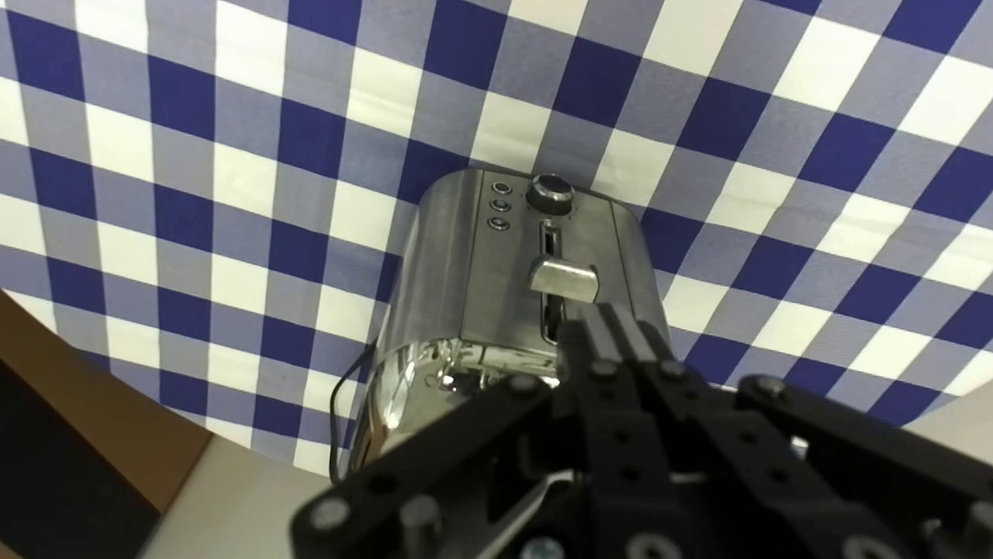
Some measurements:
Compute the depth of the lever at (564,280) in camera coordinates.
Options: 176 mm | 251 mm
251 mm

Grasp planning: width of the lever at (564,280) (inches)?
0.7 in

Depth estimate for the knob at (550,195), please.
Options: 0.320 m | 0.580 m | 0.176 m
0.320 m

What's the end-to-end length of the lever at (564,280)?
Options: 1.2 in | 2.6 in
1.2 in

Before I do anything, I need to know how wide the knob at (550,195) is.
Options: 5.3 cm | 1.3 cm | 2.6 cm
2.6 cm

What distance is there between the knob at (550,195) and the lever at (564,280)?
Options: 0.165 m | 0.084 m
0.084 m

